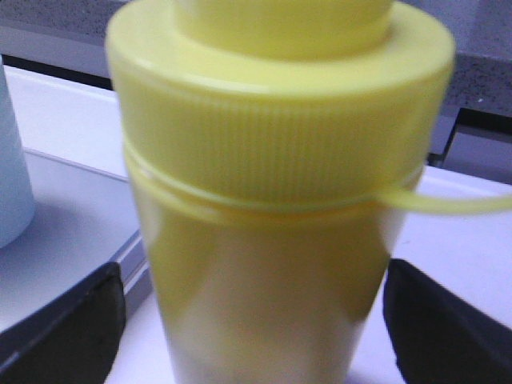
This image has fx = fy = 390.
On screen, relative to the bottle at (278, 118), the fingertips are lower.
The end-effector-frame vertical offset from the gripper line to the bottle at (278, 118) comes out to 0.057 meters up.
